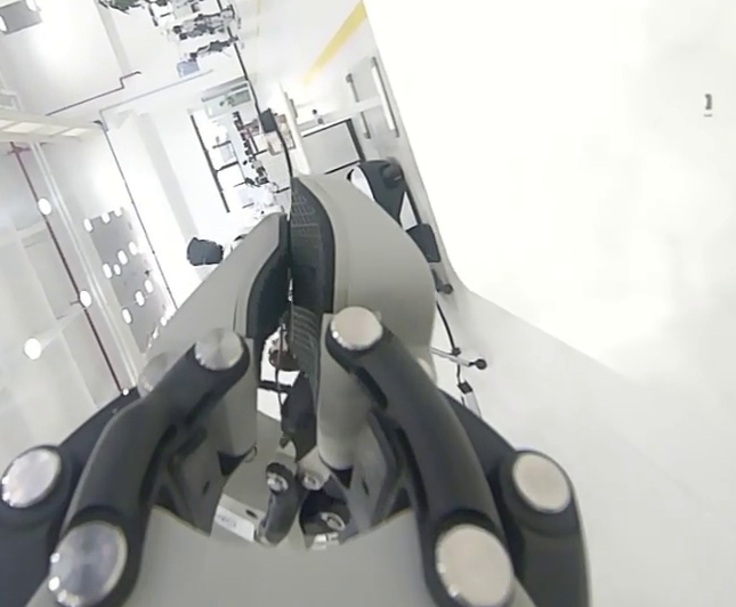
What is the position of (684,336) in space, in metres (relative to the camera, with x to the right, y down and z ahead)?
(0.195, 0.014, 0.368)

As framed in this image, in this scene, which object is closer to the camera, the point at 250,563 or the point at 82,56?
the point at 250,563

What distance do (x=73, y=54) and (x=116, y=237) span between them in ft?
8.82

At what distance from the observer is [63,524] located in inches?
2.74

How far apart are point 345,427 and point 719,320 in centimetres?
31.1

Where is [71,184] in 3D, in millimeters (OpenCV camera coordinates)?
(-4410, -1751, 6757)

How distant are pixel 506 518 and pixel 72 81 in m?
7.99

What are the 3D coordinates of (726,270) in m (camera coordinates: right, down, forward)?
(0.188, -0.023, 0.309)

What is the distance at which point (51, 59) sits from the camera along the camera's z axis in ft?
19.62

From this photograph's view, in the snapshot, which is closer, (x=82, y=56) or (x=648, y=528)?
(x=648, y=528)

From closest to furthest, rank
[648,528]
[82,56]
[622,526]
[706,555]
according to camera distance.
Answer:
[706,555], [648,528], [622,526], [82,56]

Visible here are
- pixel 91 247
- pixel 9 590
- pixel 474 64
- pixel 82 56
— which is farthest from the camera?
pixel 91 247

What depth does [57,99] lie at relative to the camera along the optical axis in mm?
6209

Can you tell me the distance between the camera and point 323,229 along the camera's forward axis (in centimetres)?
10.9

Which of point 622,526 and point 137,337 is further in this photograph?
point 137,337

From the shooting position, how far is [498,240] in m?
0.57

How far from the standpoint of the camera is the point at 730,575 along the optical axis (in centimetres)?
182.4

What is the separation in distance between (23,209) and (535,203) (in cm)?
789.6

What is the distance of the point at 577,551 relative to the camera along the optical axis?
7.6cm

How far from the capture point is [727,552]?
1.78 m

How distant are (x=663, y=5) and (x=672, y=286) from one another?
17.2 centimetres

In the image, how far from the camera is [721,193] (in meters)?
0.28

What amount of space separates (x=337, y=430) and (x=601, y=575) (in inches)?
126.13
